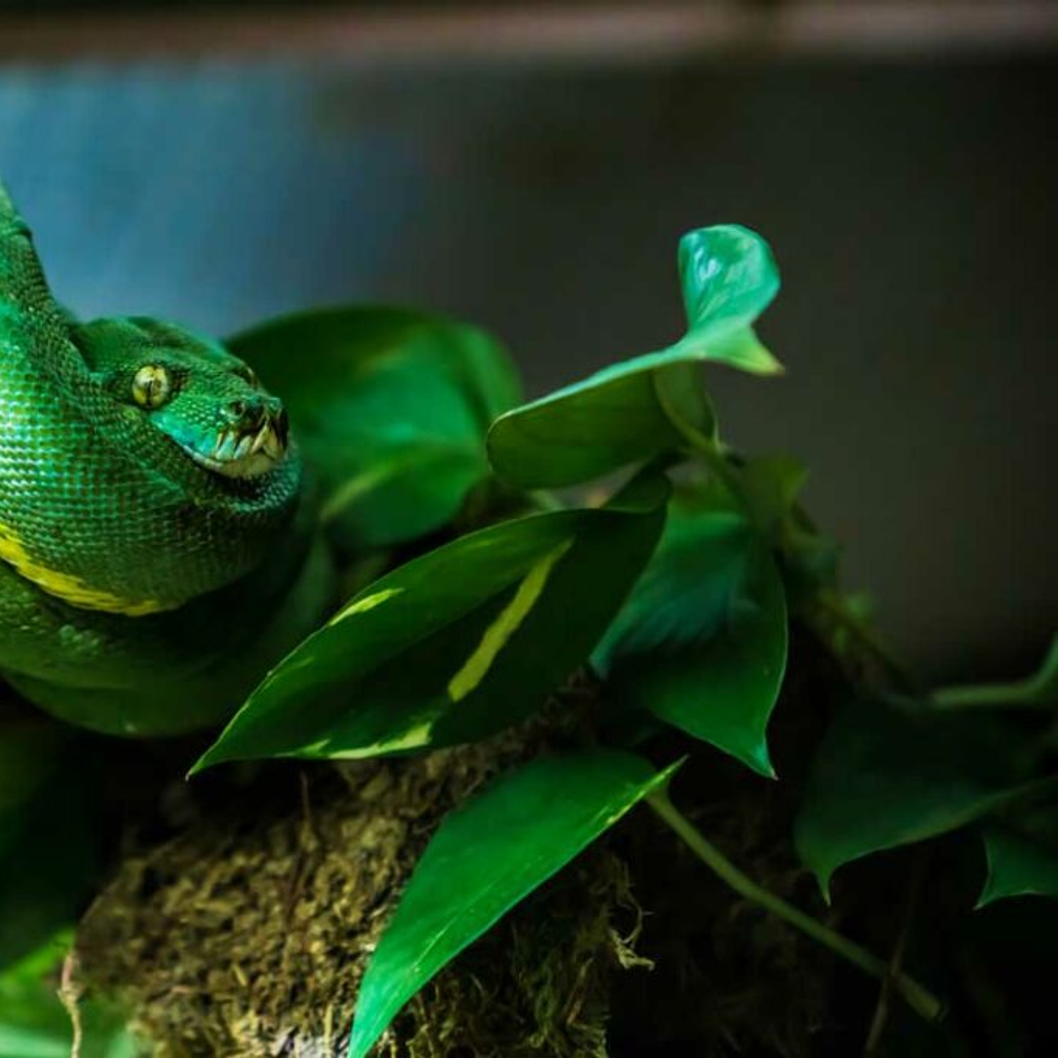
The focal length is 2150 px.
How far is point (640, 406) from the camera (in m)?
0.386
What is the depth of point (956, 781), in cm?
42.8
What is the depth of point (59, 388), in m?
0.368
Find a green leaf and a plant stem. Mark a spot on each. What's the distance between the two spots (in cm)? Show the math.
Green leaf: pixel (453, 638), depth: about 39.2 cm
Plant stem: pixel (789, 911), depth: about 41.0 cm
Gap in the image plane: about 8.4 cm
Depth gap = 41.0 - 39.2 = 1.8 cm
Total distance = sqrt(gap in the image plane^2 + depth gap^2) = sqrt(8.4^2 + 1.8^2) = 8.6 cm
